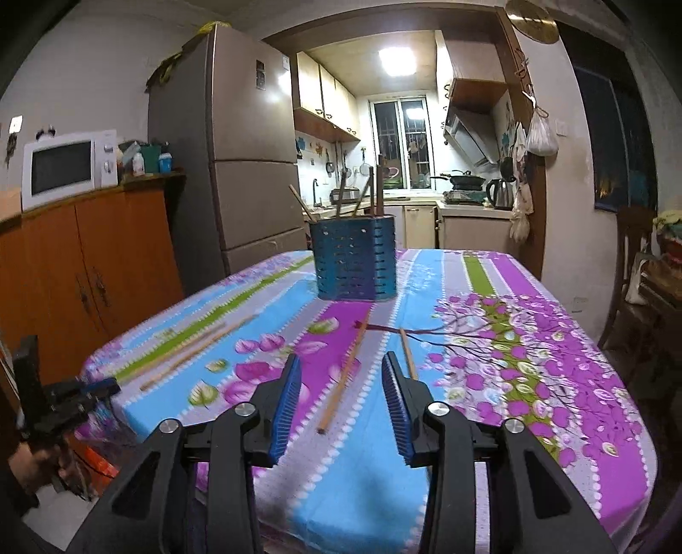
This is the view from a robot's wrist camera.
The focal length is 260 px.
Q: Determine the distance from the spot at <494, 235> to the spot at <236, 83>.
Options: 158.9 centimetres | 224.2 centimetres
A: 158.9 centimetres
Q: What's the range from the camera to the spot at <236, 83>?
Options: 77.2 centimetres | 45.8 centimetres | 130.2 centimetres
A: 77.2 centimetres
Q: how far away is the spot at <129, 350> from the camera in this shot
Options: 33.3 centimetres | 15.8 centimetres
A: 33.3 centimetres
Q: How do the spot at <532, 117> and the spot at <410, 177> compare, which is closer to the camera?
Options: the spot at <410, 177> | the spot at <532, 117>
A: the spot at <532, 117>
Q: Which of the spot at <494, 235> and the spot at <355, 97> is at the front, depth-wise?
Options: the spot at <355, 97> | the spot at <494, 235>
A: the spot at <494, 235>
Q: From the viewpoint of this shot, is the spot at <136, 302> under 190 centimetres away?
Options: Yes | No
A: Yes
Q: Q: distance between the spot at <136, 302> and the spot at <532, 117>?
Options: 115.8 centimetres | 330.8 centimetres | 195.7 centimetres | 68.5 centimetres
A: 195.7 centimetres
